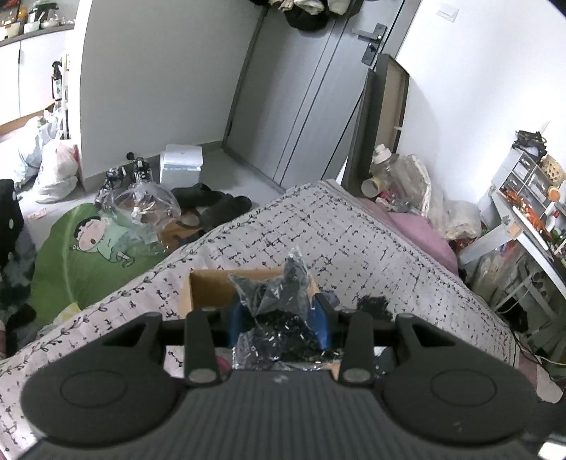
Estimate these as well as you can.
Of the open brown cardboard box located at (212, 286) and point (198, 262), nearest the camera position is the open brown cardboard box located at (212, 286).
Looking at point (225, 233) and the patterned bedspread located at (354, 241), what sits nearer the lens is point (225, 233).
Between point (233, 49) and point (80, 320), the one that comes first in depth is point (80, 320).
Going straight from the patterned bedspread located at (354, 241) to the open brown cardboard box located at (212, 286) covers 355 mm.
